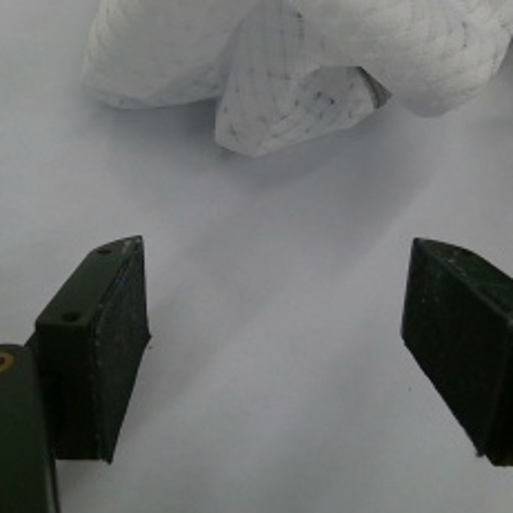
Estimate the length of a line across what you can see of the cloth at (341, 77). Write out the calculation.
Physical size ≈ 12.1 cm
Edges: (85, 77), (489, 77)
Size in the image = 489 − 85 = 404 px
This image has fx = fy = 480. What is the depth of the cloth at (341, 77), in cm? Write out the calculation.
Depth = focal length × physical size / size in the image = 480 × 12.1 / 404 = 14.4 cm
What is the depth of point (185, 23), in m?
0.13
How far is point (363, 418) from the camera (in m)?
0.14
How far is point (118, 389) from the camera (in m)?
0.08
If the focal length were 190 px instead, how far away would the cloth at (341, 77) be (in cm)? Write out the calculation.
Depth = focal length × physical size / size in the image = 190 × 12.1 / 404 = 5.7 cm
